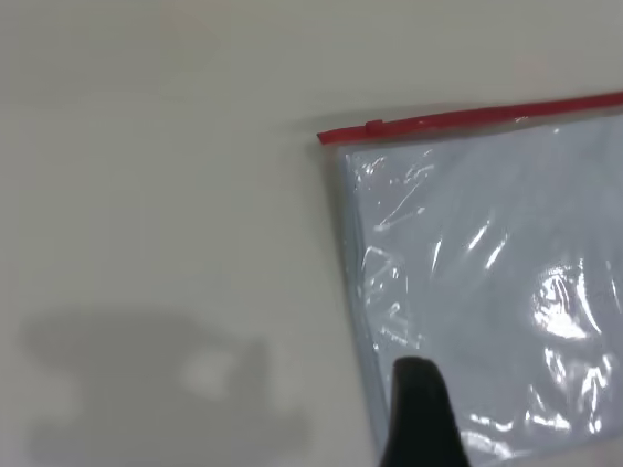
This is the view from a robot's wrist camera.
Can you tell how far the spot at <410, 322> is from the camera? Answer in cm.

44.0cm

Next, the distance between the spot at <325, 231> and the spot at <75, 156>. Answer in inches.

6.4in

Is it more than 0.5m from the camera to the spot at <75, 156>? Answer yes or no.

No

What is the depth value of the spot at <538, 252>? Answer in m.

0.468m

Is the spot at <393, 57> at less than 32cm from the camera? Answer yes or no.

No

